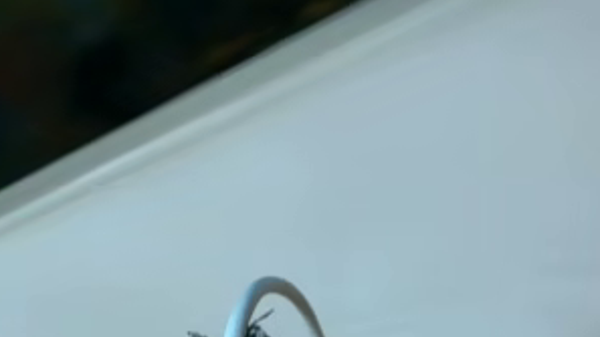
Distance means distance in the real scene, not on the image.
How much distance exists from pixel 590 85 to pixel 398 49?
0.12 metres

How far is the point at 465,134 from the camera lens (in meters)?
0.47

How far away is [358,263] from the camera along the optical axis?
1.697 feet

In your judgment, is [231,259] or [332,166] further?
[231,259]

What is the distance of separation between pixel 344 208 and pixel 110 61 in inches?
24.29

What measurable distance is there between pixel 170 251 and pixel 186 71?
0.51 m

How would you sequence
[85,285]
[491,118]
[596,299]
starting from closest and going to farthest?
[491,118] < [596,299] < [85,285]

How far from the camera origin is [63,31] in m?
0.97

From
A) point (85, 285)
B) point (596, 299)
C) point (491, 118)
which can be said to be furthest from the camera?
point (85, 285)

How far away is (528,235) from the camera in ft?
1.62

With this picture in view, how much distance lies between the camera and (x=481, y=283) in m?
0.52

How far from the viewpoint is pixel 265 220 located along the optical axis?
510 millimetres

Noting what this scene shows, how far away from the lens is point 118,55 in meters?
0.98

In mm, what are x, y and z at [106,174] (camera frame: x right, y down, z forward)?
(-156, 5, 512)

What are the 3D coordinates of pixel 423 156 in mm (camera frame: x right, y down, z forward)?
(85, -9, 478)

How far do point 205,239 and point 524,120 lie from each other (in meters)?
0.25

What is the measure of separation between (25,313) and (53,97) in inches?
20.44

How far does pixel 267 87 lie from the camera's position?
47.1 centimetres

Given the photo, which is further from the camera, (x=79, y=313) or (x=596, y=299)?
(x=79, y=313)

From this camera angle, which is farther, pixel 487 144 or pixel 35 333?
pixel 35 333

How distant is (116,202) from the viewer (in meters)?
0.52

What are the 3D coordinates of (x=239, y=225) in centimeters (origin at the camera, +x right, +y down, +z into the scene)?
(-4.9, 4.4, 51.4)

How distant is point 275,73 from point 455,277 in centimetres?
20.6
